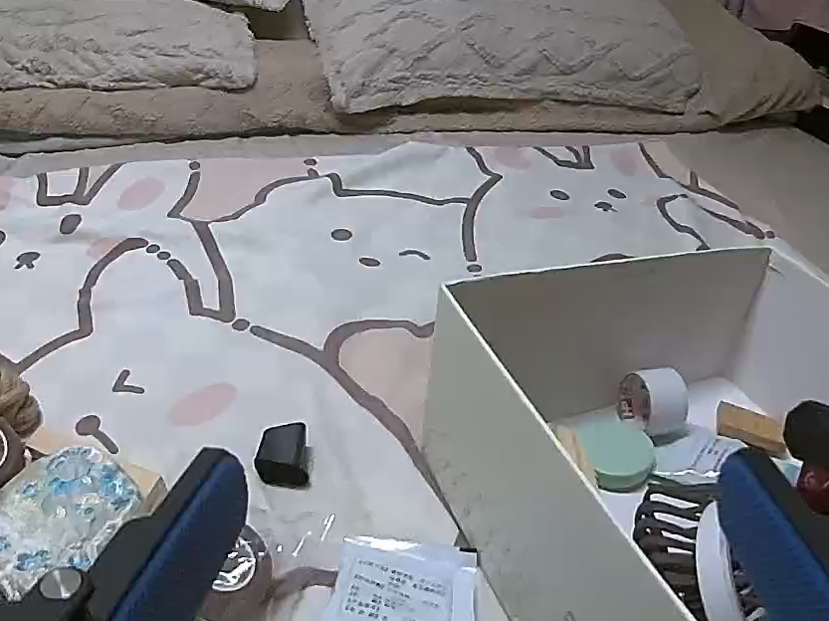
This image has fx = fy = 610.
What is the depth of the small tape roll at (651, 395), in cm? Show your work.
Real span: about 4.1 cm
Opposite edges: (652, 369), (652, 435)
Span in the image = 435 - 369 = 66 px
Distance = focal length * real span / span in the image = 610 * 4.1 / 66 = 37.9 cm
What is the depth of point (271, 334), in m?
0.41
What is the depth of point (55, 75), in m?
0.58
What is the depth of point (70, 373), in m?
0.34
